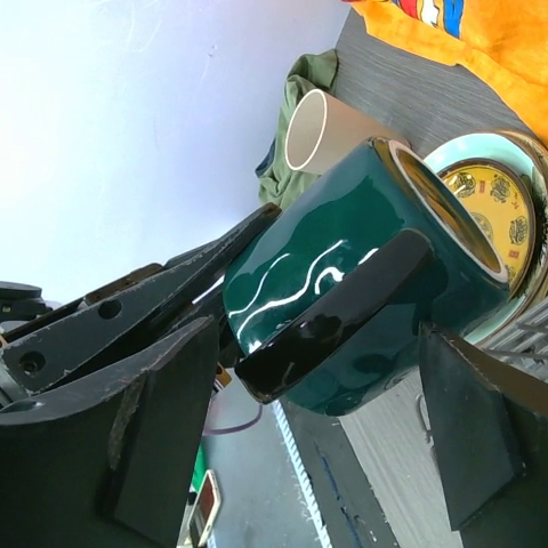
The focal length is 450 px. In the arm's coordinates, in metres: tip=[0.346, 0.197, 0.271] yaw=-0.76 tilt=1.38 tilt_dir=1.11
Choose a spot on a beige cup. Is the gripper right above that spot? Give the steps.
Beige cup: at (328, 128)
Spot straight below the gripper: (315, 327)
Gap right in the picture ~ -0.185 m (measured parallel to the ground, though from here the point appears right of the landing spot)
Gap up in the picture ~ 0.254 m
Picture right, in the arm's axes = (cos(yaw), sin(yaw)) = (cos(-0.76), sin(-0.76)) = (0.725, -0.689)
Picture up, in the arm's axes = (-sin(yaw), cos(yaw)) = (0.689, 0.725)
Move = gap right * picture right + gap up * picture up = -0.185 * (0.725, -0.689) + 0.254 * (0.689, 0.725) = (0.041, 0.312) m
Goal = tip + move = (0.346, 0.197) + (0.041, 0.312) = (0.387, 0.509) m
Length of the move = sqrt(0.041**2 + 0.312**2) = 0.315 m
Lined up (within 0.02 m)? 0.315 >= 0.02, so no
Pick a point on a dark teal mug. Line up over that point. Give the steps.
Dark teal mug: at (376, 254)
Spot straight below the gripper: (315, 327)
Gap right in the picture ~ 0.029 m
Gap up in the picture ~ 0.018 m
Picture right, in the arm's axes = (cos(yaw), sin(yaw)) = (cos(-0.76), sin(-0.76)) = (0.725, -0.689)
Picture up, in the arm's axes = (-sin(yaw), cos(yaw)) = (0.689, 0.725)
Move = gap right * picture right + gap up * picture up = 0.029 * (0.725, -0.689) + 0.018 * (0.689, 0.725) = (0.033, -0.007) m
Goal = tip + move = (0.346, 0.197) + (0.033, -0.007) = (0.379, 0.190) m
Length of the move = sqrt(0.033**2 + (-0.007)**2) = 0.034 m
Already lined up (within 0.02 m)? 0.034 >= 0.02, so no
